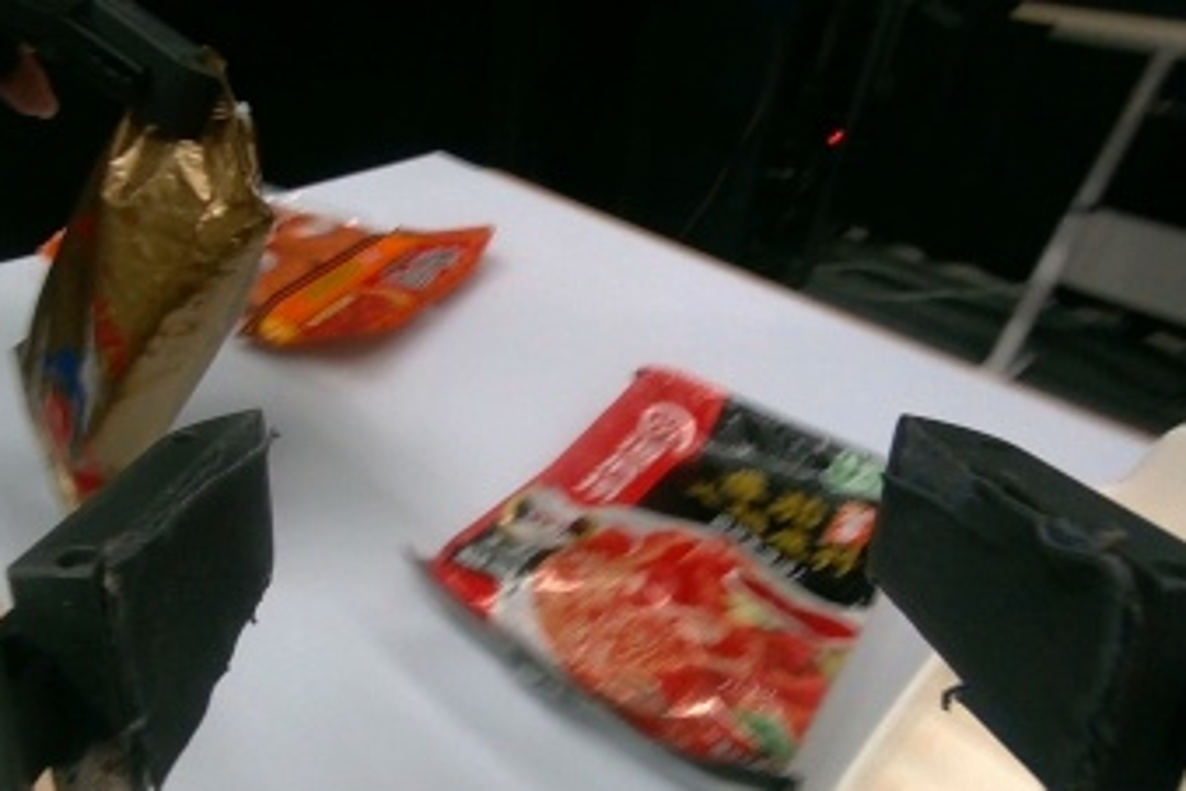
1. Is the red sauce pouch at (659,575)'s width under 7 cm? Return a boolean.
False
